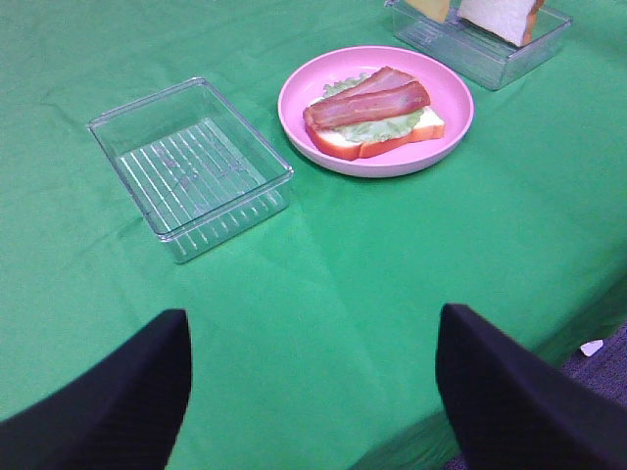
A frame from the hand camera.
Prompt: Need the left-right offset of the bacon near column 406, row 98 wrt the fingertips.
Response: 10.8 cm to the right

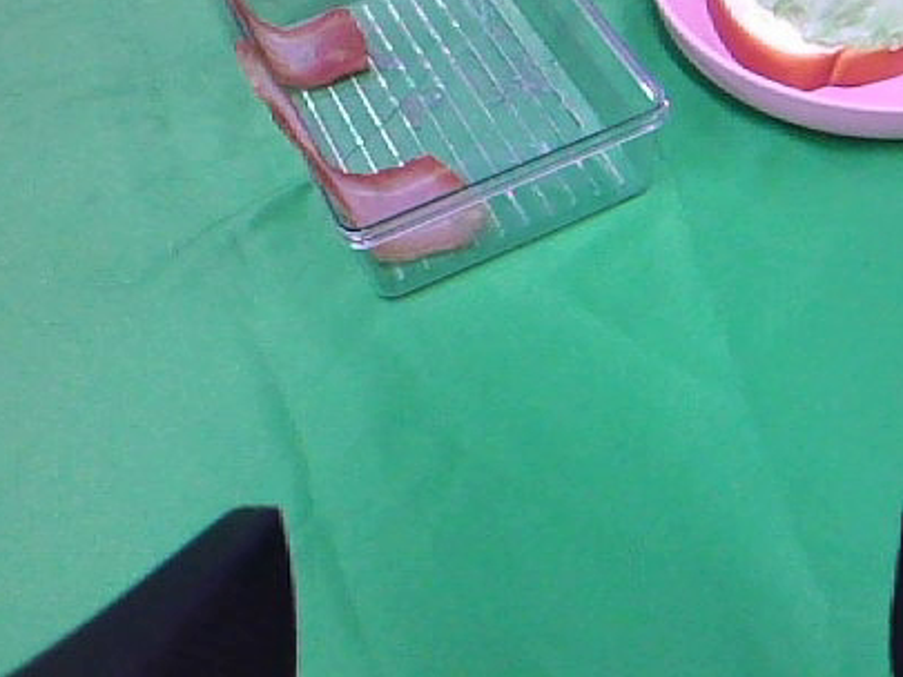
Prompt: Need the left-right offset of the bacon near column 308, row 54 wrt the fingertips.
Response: 12.2 cm to the left

